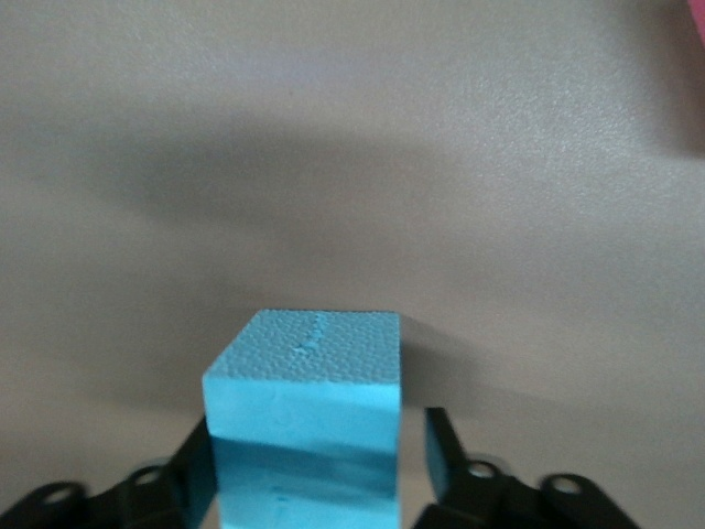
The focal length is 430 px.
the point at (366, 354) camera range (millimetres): 142
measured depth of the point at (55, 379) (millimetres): 201
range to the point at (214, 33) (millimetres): 155
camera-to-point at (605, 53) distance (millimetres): 144
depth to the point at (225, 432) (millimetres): 129
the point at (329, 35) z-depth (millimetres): 151
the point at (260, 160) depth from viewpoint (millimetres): 165
